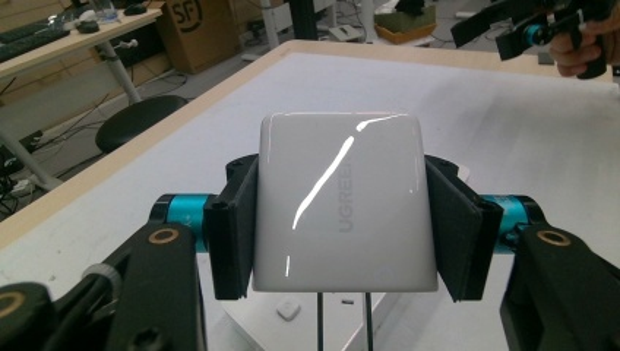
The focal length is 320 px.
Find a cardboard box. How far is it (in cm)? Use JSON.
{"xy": [196, 29], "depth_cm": 234.4}
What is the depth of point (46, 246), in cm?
31.8
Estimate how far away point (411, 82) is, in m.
0.465
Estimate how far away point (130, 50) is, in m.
2.258
